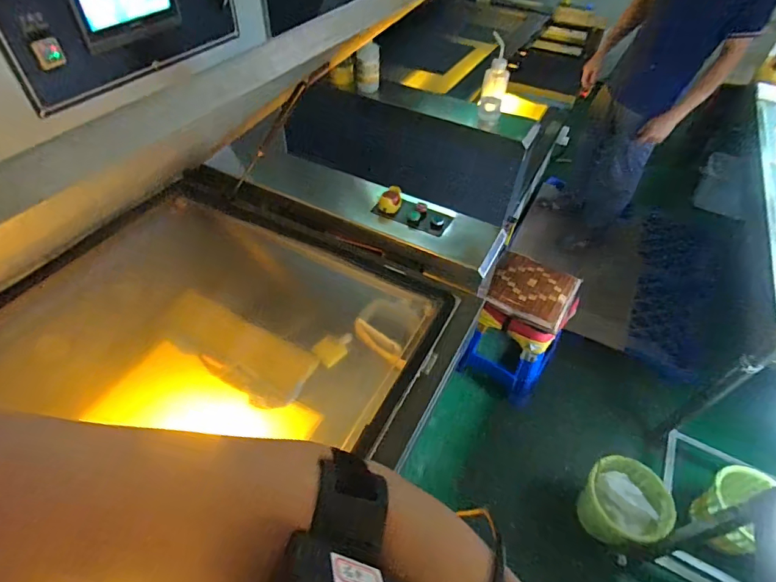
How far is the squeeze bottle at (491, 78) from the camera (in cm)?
133.4
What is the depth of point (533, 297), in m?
1.618
